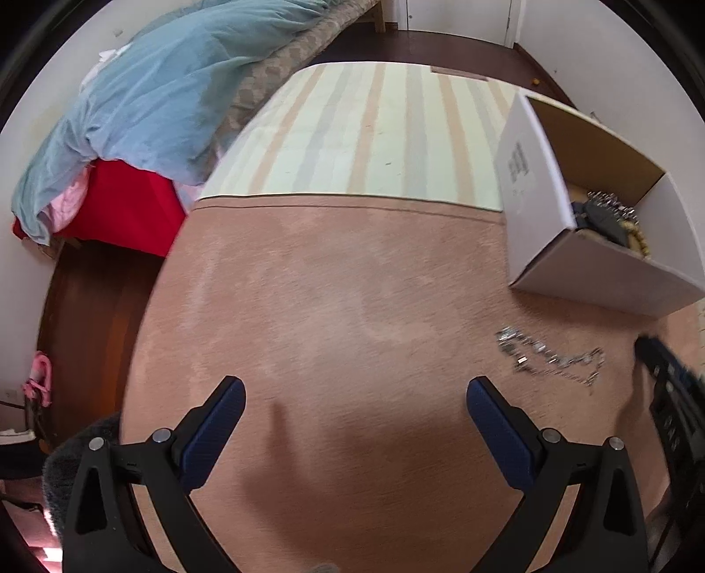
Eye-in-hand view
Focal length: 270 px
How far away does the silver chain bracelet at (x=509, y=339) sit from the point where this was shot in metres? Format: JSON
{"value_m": 0.139}
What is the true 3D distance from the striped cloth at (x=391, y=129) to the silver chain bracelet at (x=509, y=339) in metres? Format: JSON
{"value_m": 0.194}
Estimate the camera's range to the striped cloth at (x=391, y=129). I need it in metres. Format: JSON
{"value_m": 0.204}
